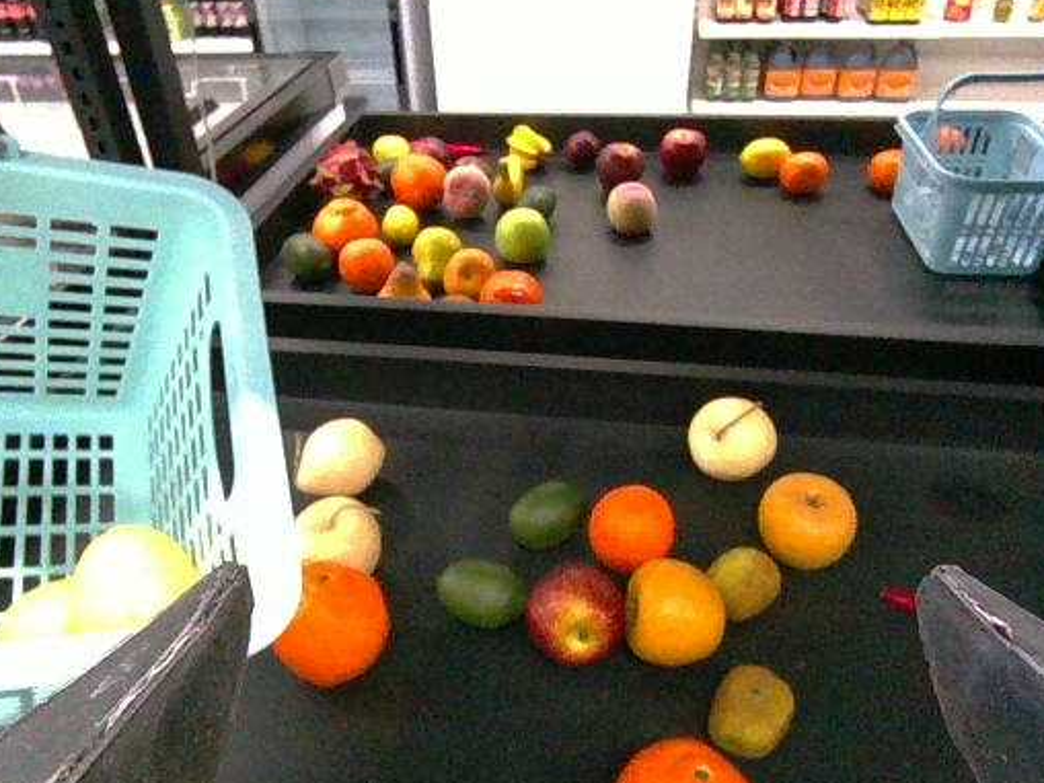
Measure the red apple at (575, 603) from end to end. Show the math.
Physical size ≈ 8.6 cm
Edges: (575, 562), (575, 664)
Size in the image = 664 − 562 = 102 px
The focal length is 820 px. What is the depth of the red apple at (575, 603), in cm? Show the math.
Distance = focal length × physical size ÷ size in the image = 820 × 8.6 ÷ 102 = 69.1 cm
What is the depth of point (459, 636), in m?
0.728
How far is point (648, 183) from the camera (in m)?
1.700
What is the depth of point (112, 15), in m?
0.780
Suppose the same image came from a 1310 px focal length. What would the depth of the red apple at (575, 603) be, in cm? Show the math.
Distance = focal length × physical size ÷ size in the image = 1310 × 8.6 ÷ 102 = 110.5 cm
